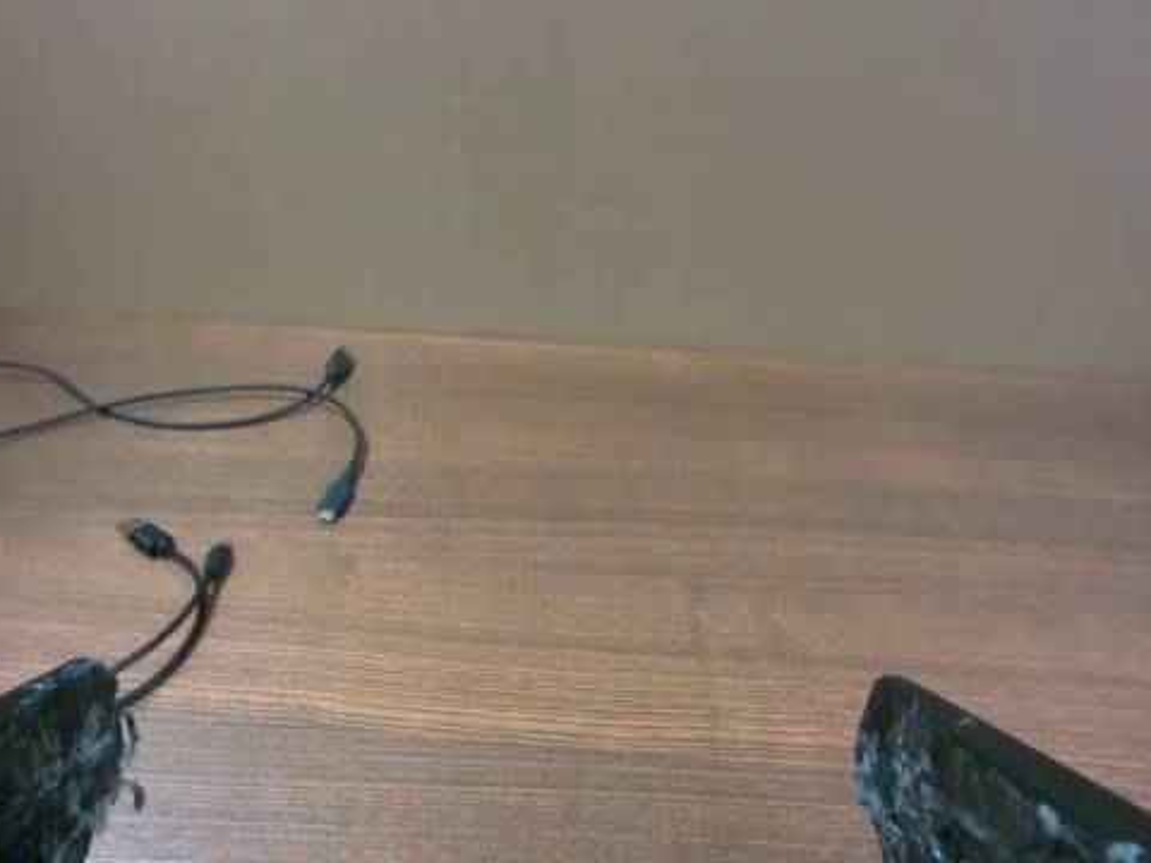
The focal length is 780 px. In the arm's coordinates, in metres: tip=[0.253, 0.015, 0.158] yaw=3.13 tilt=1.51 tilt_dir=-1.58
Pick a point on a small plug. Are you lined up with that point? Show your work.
Small plug: pixel (145, 535)
Where the gripper would land, going straight down: below the image
Offset right in the image ≈ -0.170 m
Offset up in the image ≈ 0.242 m
Image right, in the arm's axes = (cos(yaw), sin(yaw)) = (cos(3.13), sin(3.13)) = (-1.000, 0.012)
Image up, in the arm's axes = (-sin(yaw), cos(yaw)) = (-0.012, -1.000)
Move = offset right × image right + offset up × image up = -0.170 × (-1.000, 0.012) + 0.242 × (-0.012, -1.000) = (0.167, -0.244) m
New position = tip + move = (0.253, 0.015) + (0.167, -0.244) = (0.420, -0.229) m
Length of the move = √(0.167² + (-0.244)²) = 0.296 m
Lined up (within 0.02 m)? 0.296 ≥ 0.02, so no
